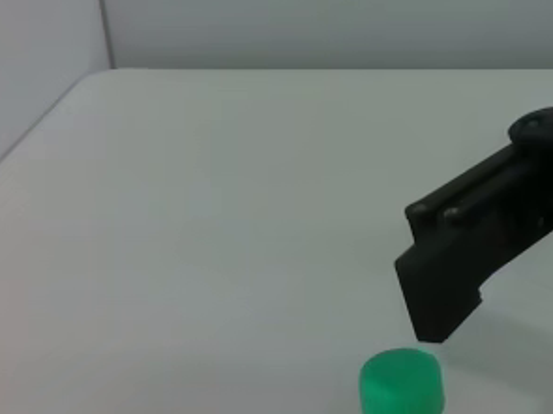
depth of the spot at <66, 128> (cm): 71
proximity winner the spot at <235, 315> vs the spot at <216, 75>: spot at <235, 315>
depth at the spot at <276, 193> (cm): 62
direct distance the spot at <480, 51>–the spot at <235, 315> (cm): 33
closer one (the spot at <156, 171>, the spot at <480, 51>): spot at <156, 171>
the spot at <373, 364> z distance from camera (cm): 28
